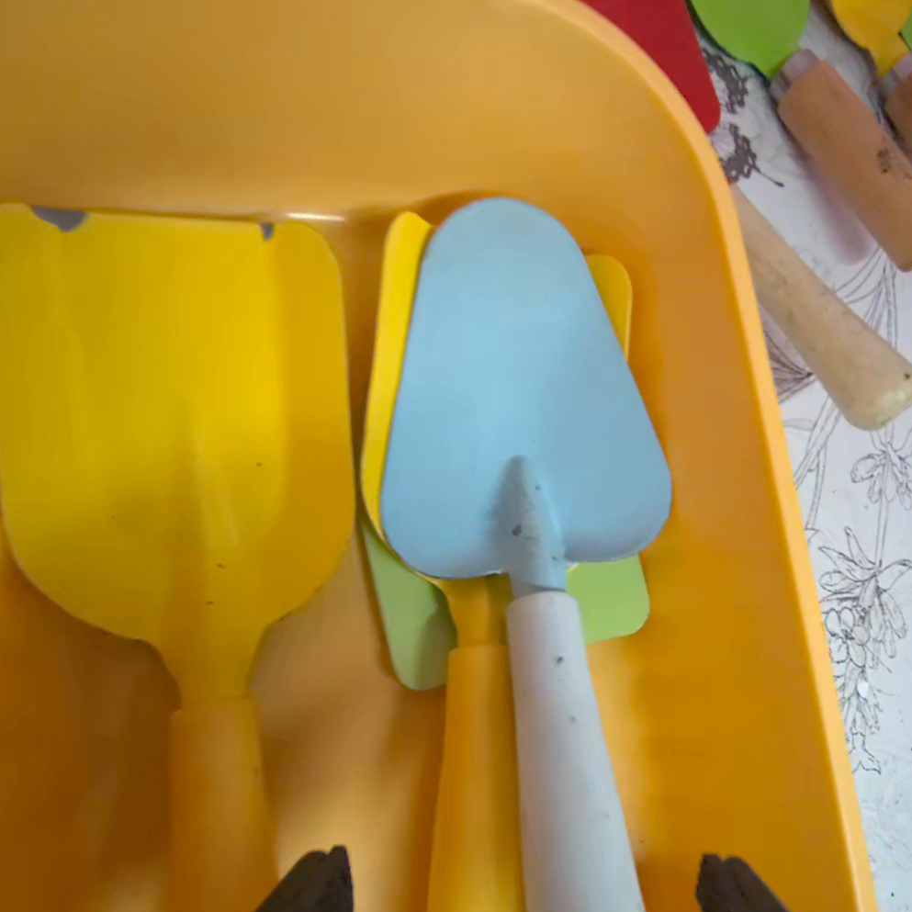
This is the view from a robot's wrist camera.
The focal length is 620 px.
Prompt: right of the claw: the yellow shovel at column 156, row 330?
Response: no

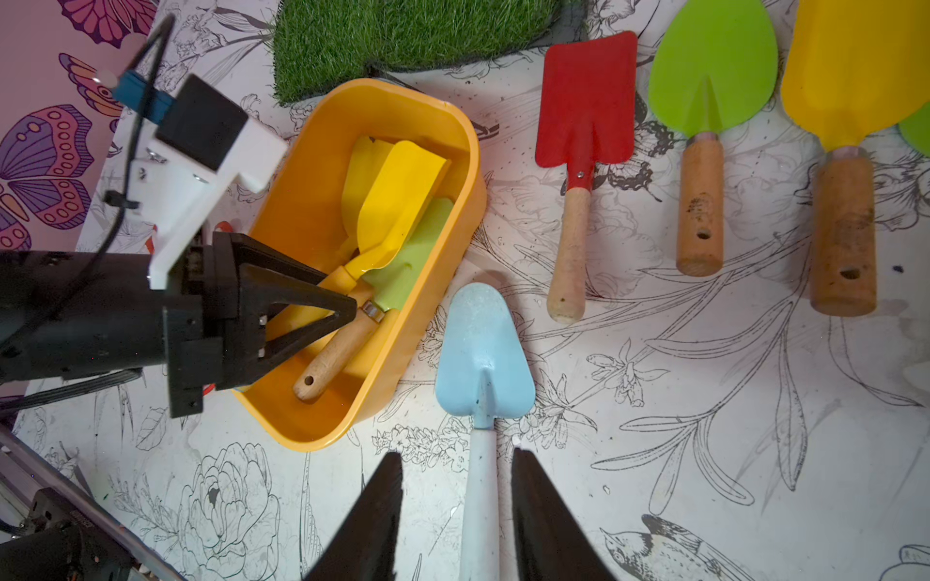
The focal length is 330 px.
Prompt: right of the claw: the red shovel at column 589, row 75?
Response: yes

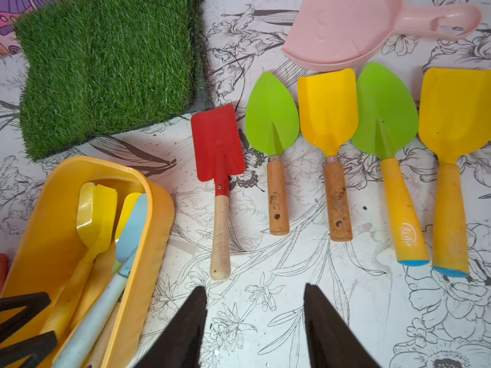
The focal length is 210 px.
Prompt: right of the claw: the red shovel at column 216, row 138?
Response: no

